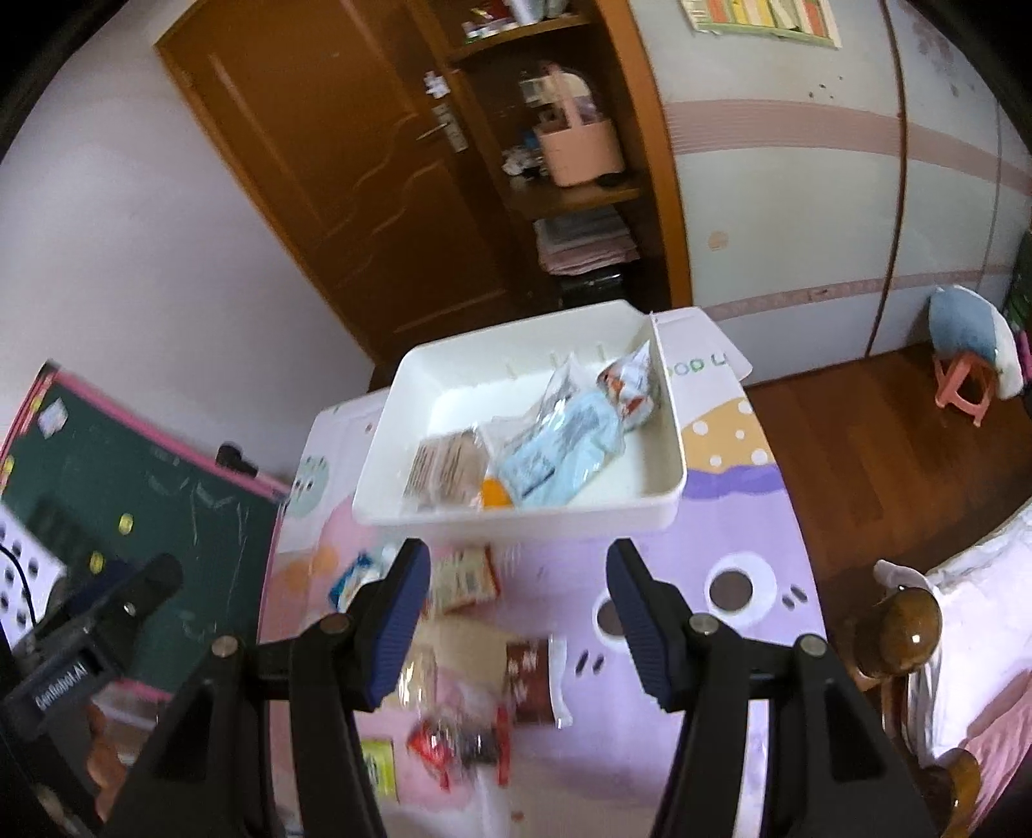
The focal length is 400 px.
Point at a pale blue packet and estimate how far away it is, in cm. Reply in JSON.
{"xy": [549, 463], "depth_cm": 37.8}
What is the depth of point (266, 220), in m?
1.139
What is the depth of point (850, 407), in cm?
95.6
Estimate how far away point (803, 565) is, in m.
0.272
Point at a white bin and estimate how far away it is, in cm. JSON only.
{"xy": [449, 385], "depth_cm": 54.9}
